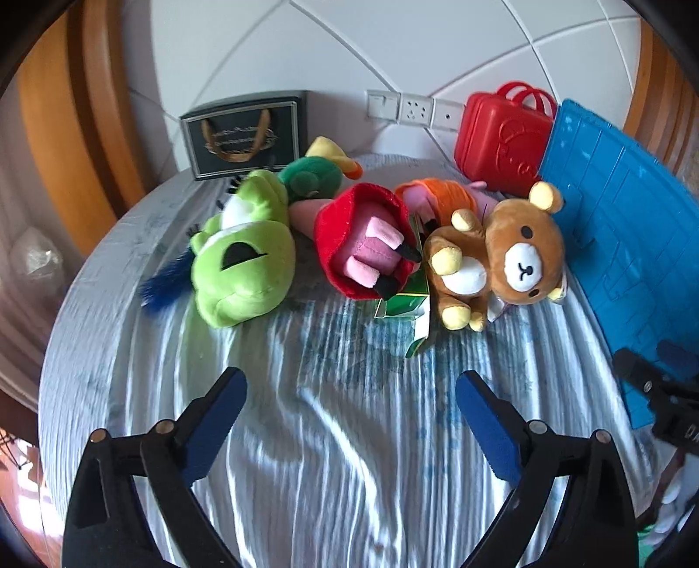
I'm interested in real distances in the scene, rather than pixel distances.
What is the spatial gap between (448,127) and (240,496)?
804mm

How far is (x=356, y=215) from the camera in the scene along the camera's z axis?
245 millimetres

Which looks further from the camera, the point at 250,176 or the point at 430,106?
the point at 430,106

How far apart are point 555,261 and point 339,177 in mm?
320

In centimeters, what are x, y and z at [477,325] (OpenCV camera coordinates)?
(14.8, 3.4, 28.1)

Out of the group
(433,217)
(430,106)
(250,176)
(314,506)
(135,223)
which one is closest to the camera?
(314,506)

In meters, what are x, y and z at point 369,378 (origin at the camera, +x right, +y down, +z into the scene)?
(0.022, 0.089, 0.278)

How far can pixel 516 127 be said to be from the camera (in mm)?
397

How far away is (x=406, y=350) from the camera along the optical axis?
0.985 feet

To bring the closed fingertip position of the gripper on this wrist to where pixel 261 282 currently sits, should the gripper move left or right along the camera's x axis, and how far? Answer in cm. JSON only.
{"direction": "left", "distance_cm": 8.2}

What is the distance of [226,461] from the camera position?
8.18 inches

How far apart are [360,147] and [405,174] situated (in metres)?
0.152

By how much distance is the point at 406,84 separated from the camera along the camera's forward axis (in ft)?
1.557

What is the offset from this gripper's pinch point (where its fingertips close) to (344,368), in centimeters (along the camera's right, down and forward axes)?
(-0.4, 4.5, 15.3)

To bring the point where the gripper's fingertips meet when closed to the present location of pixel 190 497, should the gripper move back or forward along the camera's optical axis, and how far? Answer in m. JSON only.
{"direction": "back", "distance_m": 0.090}

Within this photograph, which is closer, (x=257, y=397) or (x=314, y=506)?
(x=314, y=506)

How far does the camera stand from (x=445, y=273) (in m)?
0.242

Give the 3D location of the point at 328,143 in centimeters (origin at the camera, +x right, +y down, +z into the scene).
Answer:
(-3.6, -27.5, 43.0)

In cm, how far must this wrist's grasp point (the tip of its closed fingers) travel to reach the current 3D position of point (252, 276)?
15.0

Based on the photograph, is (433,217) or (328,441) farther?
(433,217)

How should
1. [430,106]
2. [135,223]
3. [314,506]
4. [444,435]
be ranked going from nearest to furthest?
1. [314,506]
2. [444,435]
3. [135,223]
4. [430,106]

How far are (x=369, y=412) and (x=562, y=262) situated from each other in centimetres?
26.8

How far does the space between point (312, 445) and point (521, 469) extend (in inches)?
8.70

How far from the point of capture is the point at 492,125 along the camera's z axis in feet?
1.345

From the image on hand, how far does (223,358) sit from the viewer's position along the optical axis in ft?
0.908

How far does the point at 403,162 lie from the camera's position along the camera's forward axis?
0.605m

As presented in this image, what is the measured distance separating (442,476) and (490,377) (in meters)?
0.130
